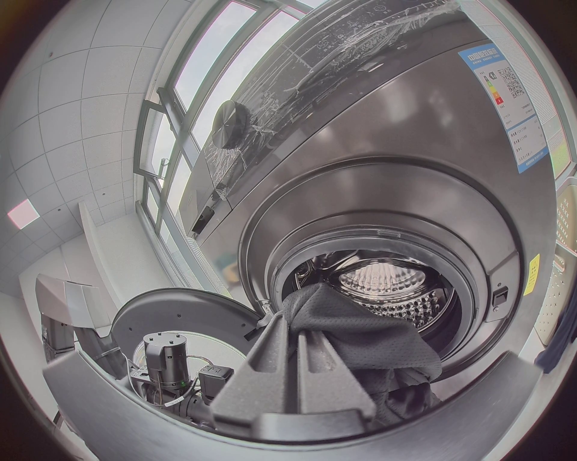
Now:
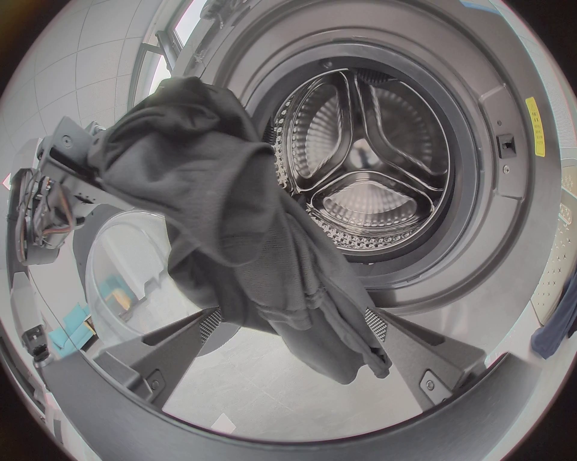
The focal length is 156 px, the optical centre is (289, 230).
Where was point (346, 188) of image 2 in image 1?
[361, 268]
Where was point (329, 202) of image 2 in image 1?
[345, 279]
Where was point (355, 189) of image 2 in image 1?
[369, 269]
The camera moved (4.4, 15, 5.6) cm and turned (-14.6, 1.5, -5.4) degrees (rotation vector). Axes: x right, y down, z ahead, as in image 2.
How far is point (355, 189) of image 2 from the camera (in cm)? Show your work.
Match in image 1: (369, 269)
Lens distortion: too large to triangulate
Estimated depth ≈ 43.9 cm
